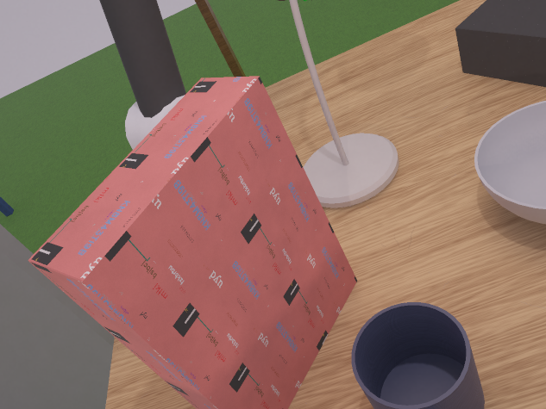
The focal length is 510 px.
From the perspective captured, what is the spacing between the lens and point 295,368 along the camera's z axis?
0.481 meters

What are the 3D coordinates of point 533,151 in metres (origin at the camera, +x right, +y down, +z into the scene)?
(0.289, -0.058, 0.562)

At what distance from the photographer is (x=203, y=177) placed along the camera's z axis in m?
0.361

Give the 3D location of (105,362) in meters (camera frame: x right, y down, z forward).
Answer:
(-0.427, 0.405, 1.311)

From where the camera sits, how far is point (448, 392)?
1.147ft

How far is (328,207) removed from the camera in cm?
64.9

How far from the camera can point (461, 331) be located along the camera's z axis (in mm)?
378

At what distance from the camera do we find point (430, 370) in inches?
17.61

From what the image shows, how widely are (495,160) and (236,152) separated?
32.0 cm

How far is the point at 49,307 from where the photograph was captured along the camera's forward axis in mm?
1159

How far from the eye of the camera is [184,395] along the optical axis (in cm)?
44.9

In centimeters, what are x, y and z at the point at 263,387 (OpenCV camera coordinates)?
(-0.8, 16.0, 44.6)

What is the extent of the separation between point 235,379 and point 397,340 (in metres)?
0.145

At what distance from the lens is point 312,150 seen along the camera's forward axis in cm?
75.9

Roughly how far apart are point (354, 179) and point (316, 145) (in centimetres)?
13.2

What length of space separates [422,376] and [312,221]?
169mm
